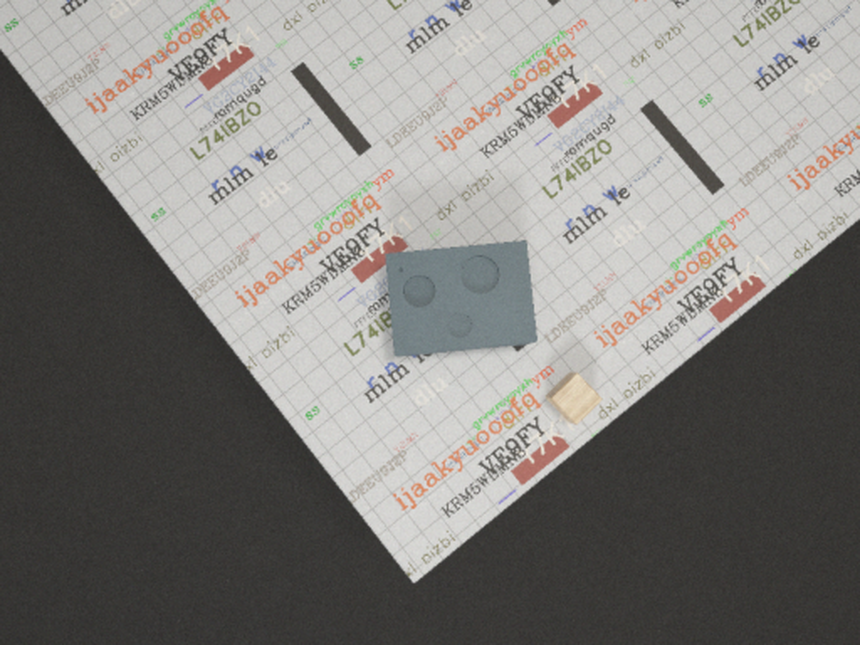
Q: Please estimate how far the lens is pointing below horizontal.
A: 86 degrees
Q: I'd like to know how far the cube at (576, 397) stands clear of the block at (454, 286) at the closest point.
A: 5.5 centimetres
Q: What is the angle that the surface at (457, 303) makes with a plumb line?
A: 90 degrees
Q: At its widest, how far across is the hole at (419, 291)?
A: 3.4 centimetres
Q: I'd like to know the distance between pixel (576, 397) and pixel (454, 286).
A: 17.8 centimetres
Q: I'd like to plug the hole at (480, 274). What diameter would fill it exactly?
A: 4.0 centimetres
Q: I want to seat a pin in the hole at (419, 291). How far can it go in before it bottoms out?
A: 0.7 centimetres
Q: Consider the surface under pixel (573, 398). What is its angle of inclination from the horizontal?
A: 0 degrees
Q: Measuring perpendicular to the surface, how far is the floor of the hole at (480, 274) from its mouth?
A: 0.7 centimetres
